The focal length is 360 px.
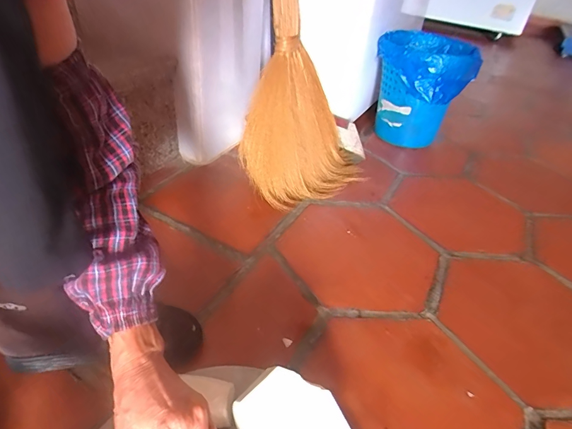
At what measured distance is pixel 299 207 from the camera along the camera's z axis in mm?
721

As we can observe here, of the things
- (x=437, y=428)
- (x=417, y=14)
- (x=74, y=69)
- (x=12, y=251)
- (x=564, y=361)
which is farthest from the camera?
(x=417, y=14)

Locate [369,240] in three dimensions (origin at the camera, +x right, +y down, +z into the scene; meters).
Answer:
(0.154, 0.048, 0.657)

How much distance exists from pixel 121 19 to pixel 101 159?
1.504 ft

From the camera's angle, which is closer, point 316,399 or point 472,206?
point 316,399

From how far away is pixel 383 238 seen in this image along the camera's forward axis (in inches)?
25.98

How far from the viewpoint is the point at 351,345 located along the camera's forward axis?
48.5 centimetres

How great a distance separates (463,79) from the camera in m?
0.779

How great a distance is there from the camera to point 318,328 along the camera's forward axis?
0.508 meters

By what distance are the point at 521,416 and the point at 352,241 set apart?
334 mm

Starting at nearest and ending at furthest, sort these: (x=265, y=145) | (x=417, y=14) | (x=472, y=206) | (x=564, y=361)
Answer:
(x=564, y=361), (x=265, y=145), (x=472, y=206), (x=417, y=14)

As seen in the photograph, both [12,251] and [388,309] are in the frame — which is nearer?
[12,251]

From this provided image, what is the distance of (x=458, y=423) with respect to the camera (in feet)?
1.359

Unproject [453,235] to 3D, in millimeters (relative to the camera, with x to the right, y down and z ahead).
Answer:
(346, 42, 739)

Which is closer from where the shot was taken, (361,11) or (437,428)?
(437,428)

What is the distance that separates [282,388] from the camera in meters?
0.359

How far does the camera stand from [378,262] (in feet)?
2.012

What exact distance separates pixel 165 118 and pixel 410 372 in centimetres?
62.5

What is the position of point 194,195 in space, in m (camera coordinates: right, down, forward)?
(-0.188, -0.038, 0.739)

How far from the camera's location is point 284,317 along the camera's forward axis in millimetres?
514

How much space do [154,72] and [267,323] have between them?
19.98 inches

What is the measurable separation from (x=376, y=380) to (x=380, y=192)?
0.412 meters

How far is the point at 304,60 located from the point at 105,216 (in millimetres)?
520
